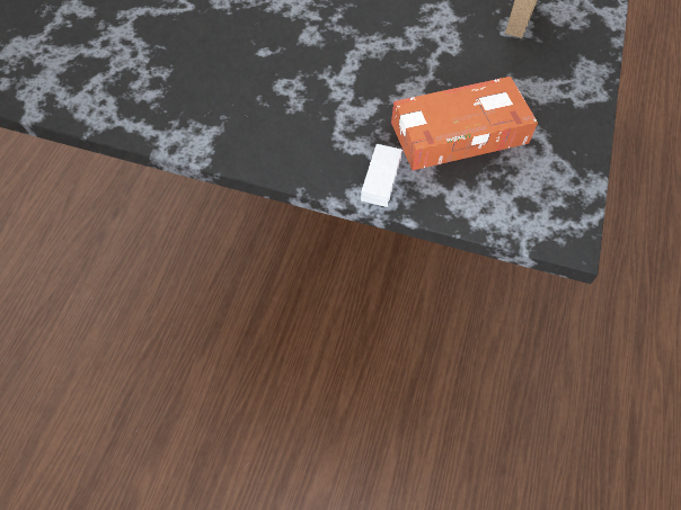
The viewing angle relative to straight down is 29°.
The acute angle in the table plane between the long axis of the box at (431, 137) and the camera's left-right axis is 16°.
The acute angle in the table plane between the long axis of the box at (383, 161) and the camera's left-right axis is 75°.
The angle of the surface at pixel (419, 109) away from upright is 90°.
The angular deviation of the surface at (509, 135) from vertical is 0°.
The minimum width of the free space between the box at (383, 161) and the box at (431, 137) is 0.9 centimetres.
